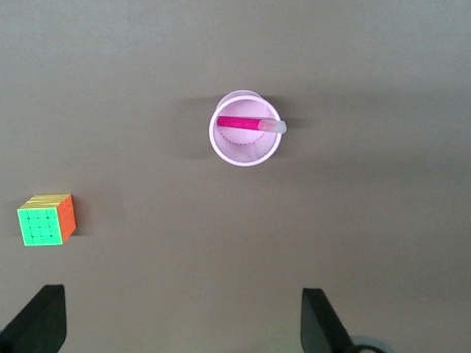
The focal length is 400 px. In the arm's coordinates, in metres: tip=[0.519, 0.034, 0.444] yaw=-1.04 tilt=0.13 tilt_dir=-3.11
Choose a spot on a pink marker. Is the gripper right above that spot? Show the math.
Pink marker: at (269, 124)
Going straight down, the gripper lands at: (217, 153)
Offset right in the image ≈ 0.065 m
Offset up in the image ≈ 0.036 m
Image right, in the arm's axes = (cos(yaw), sin(yaw)) = (cos(-1.04), sin(-1.04)) = (0.506, -0.862)
Image up, in the arm's axes = (-sin(yaw), cos(yaw)) = (0.862, 0.506)
Move = offset right × image right + offset up × image up = 0.065 × (0.506, -0.862) + 0.036 × (0.862, 0.506) = (0.064, -0.038) m
New position = tip + move = (0.519, 0.034) + (0.064, -0.038) = (0.583, -0.004) m
Length of the move = √(0.064² + (-0.038)²) = 0.074 m
Lined up (within 0.02 m)? 0.074 ≥ 0.02, so no
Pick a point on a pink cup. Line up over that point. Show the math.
Pink cup: at (241, 147)
Going straight down, the gripper lands at: (217, 153)
Offset right in the image ≈ 0.031 m
Offset up in the image ≈ -0.006 m
Image right, in the arm's axes = (cos(yaw), sin(yaw)) = (cos(-1.04), sin(-1.04)) = (0.506, -0.862)
Image up, in the arm's axes = (-sin(yaw), cos(yaw)) = (0.862, 0.506)
Move = offset right × image right + offset up × image up = 0.031 × (0.506, -0.862) + (-0.006) × (0.862, 0.506) = (0.011, -0.030) m
New position = tip + move = (0.519, 0.034) + (0.011, -0.030) = (0.530, 0.004) m
Length of the move = √(0.011² + (-0.030)²) = 0.032 m
Lined up to begin with (within 0.02 m)? 0.032 ≥ 0.02, so no
